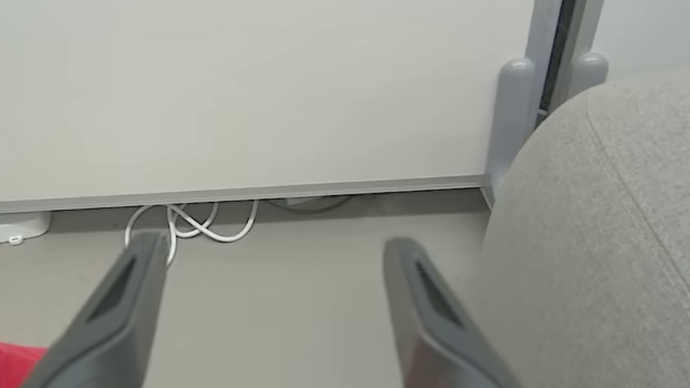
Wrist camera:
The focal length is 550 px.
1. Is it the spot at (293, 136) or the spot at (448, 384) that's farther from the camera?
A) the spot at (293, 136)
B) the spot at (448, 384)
A)
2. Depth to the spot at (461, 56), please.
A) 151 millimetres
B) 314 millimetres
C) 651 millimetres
C)
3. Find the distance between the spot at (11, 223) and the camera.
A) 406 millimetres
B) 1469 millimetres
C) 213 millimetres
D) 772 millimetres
D)
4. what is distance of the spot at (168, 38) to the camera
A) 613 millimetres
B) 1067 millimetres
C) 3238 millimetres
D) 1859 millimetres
A)
